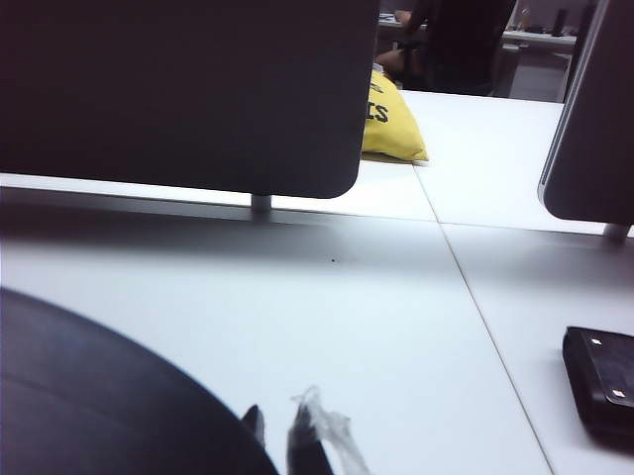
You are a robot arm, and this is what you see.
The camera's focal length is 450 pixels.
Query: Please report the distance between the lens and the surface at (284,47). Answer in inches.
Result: 16.0 inches
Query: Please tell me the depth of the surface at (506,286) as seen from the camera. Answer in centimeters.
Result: 41.1 centimeters
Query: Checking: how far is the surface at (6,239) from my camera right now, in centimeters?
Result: 41.7 centimeters
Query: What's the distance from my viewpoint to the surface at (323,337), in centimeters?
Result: 33.2 centimeters
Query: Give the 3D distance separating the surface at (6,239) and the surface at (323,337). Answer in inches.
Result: 12.3 inches
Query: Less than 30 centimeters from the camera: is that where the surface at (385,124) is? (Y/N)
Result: N
